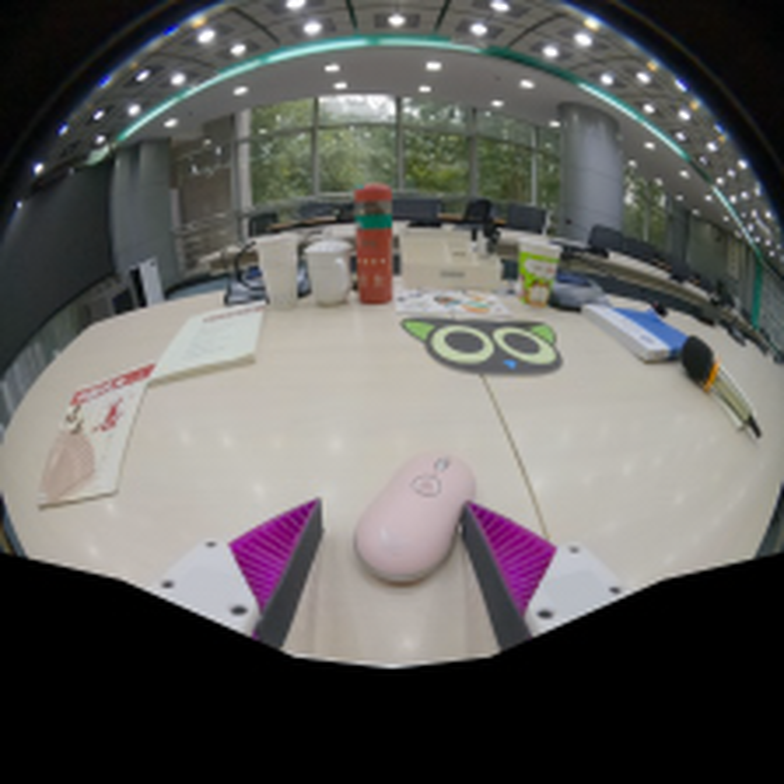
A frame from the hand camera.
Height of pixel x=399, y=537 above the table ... 3.7 cm
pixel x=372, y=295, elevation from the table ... 1.8 cm
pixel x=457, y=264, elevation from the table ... 5.5 cm
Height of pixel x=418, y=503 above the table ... 3.8 cm
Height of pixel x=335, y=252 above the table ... 10.3 cm
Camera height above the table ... 18.9 cm
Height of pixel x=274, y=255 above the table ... 10.9 cm
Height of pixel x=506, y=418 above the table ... 0.0 cm
